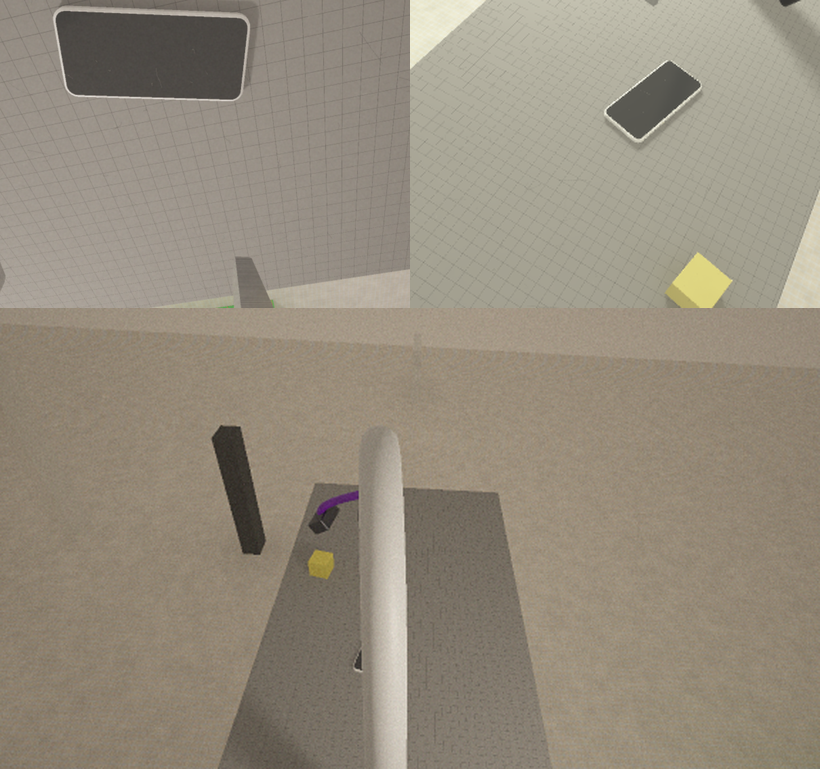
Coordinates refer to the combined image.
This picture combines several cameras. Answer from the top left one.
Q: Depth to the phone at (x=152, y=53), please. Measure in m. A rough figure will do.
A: 0.29 m.
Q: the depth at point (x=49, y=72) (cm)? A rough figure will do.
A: 30 cm.
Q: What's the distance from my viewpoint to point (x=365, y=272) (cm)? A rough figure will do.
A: 45 cm.
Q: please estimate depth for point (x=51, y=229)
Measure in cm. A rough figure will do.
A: 40 cm.
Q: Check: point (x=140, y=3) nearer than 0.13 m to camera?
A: No.
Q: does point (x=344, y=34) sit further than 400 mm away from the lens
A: No.
